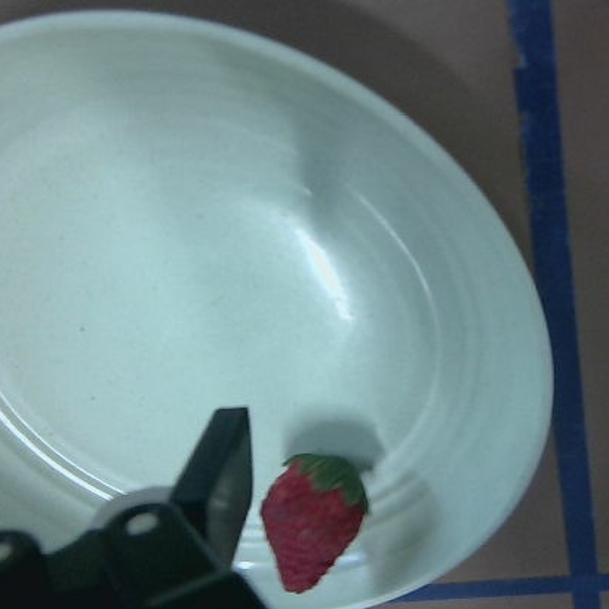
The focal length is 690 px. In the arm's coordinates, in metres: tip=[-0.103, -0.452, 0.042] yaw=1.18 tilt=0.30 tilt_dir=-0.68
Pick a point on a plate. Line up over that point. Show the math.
Plate: at (171, 223)
Spot straight below the gripper: (440, 343)
Error right in the image ≈ -0.071 m
Error up in the image ≈ 0.033 m
Image right, in the arm's axes = (cos(yaw), sin(yaw)) = (cos(1.18), sin(1.18)) = (0.381, 0.925)
Image up, in the arm's axes = (-sin(yaw), cos(yaw)) = (-0.925, 0.381)
Move = error right × image right + error up × image up = -0.071 × (0.381, 0.925) + 0.033 × (-0.925, 0.381) = (-0.058, -0.053) m
Target = tip + move = (-0.103, -0.452) + (-0.058, -0.053) = (-0.161, -0.505) m
Distance to move = √((-0.058)² + (-0.053)²) = 0.079 m
Lined up to begin with (within 0.02 m)? 0.079 ≥ 0.02, so no
